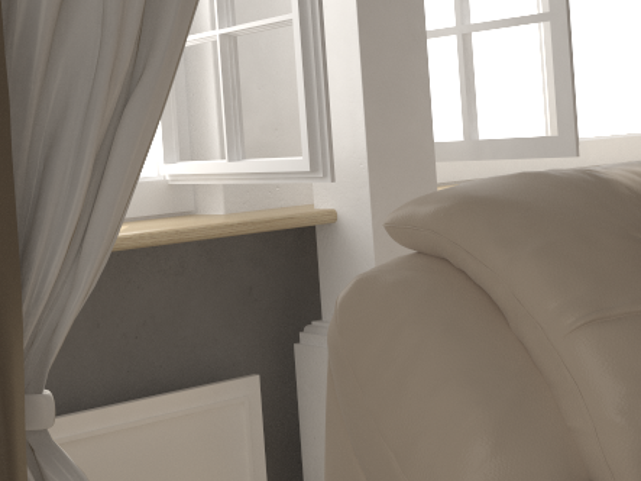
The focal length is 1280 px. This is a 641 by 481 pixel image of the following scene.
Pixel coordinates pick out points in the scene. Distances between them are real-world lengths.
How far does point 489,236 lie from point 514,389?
201 mm

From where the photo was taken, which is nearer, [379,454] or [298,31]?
[379,454]

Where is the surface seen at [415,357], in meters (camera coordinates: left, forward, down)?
(-0.12, 1.62, 0.14)

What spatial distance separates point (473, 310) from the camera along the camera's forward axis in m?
1.65

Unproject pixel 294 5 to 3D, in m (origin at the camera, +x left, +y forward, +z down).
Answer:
(0.05, 2.42, -0.45)

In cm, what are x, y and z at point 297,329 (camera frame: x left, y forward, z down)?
(6, 312, 21)

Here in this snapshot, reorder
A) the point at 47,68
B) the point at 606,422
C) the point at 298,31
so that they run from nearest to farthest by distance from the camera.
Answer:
the point at 606,422 → the point at 47,68 → the point at 298,31

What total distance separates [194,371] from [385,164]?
64 cm

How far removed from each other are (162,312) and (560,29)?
1.09 m

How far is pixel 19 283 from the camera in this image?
183 centimetres

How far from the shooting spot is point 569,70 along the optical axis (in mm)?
2849

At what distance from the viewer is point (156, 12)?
2.07 metres

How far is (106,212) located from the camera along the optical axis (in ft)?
6.48

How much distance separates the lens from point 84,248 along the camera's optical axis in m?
1.97

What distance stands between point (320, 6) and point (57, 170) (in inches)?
27.7

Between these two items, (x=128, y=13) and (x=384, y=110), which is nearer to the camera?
(x=128, y=13)

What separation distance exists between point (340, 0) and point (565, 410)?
1449 millimetres

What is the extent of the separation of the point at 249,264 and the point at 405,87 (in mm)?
566

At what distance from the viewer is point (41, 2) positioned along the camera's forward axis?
1.92 metres

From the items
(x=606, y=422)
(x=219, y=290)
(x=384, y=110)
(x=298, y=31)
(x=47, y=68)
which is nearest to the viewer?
(x=606, y=422)

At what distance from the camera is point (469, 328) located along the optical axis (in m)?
1.62

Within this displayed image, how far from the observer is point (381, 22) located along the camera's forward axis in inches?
110

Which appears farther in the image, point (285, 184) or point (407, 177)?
point (285, 184)
